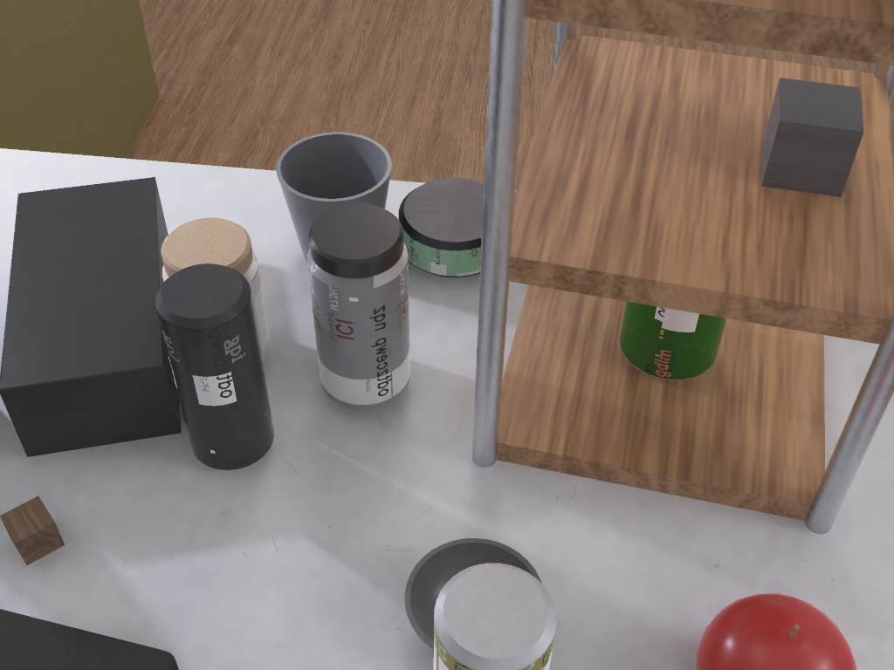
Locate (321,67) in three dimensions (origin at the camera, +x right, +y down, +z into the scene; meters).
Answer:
(-0.280, -0.599, 2.402)

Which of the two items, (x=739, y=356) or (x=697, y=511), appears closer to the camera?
(x=697, y=511)

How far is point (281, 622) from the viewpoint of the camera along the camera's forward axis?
0.605 m

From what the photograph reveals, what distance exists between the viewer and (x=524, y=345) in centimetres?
73.5

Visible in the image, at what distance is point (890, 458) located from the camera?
0.692 metres

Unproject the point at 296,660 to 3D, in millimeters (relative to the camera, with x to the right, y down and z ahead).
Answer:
(-83, 179, 589)

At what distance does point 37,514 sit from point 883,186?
1.716ft

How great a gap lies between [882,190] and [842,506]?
0.197 m

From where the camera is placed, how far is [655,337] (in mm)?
686

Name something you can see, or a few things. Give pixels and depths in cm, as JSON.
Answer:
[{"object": "can", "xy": [444, 227], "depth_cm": 79.6}, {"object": "cup", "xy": [331, 176], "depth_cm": 82.1}]

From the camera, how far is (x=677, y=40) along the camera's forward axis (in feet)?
8.201

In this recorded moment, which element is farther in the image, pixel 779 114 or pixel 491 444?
pixel 491 444

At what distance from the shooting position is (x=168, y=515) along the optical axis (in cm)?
65.5

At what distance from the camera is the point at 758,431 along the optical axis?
68.4 centimetres

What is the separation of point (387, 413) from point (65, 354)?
20.6 cm

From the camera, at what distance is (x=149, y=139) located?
2204 mm

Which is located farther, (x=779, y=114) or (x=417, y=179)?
(x=417, y=179)

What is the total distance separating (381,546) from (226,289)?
0.586ft
